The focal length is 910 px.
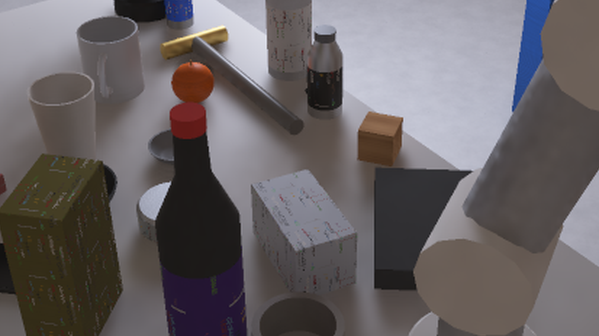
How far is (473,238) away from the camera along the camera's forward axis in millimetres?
751

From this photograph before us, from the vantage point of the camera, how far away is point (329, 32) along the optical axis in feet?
4.039

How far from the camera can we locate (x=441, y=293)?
31.28 inches

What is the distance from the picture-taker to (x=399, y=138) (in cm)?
121.2

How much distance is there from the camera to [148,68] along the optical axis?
55.82 inches

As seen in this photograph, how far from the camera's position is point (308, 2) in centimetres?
132.2

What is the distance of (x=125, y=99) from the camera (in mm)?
1337
